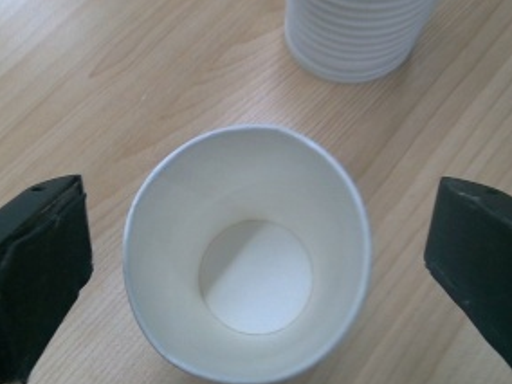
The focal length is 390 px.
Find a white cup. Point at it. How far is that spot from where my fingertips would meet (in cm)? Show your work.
Where the fingertips would meet: pixel (269, 207), depth ≈ 11.2 cm
White cup: pixel (249, 251), depth ≈ 18.9 cm
Forward = object depth - fingertip depth = 18.9 - 11.2 = 7.7 cm
Right of the fingertips ≈ -0.3 cm
Down from the fingertips ≈ 2.3 cm
Straight-line distance = sqrt(forward^2 + right^2 + down^2) = sqrt(7.7^2 + (-0.3)^2 + 2.3^2) = 8.0 cm
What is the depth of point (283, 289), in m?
0.182
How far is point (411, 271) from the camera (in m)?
0.179
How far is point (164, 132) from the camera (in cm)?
21.4
